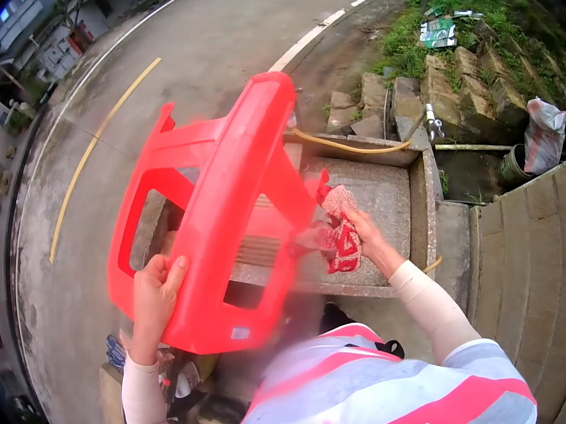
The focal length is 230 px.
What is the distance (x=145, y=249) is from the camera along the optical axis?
75.5 centimetres

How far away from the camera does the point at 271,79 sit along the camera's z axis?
362 mm

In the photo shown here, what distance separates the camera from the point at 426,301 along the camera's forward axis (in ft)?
1.08

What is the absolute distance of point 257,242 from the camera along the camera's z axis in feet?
2.68

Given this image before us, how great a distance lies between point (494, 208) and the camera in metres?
0.98

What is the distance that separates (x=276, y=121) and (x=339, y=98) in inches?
84.49

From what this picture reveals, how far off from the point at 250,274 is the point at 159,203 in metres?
0.43

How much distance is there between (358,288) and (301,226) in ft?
1.21

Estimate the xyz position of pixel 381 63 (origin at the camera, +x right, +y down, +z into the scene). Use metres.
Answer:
(1.048, -1.623, 1.995)

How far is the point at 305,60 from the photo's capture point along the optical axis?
2427mm

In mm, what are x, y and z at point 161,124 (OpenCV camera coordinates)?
(-280, -195, 454)

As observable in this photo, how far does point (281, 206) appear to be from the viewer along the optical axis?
0.42 m

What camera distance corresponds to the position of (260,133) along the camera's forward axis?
34.0 cm

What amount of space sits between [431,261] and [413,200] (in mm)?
315

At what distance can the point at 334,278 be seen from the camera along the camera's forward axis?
82.3 centimetres

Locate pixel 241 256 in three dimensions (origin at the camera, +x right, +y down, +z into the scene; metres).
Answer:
(-0.143, 0.151, 0.778)

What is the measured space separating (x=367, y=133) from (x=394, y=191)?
1.10 meters
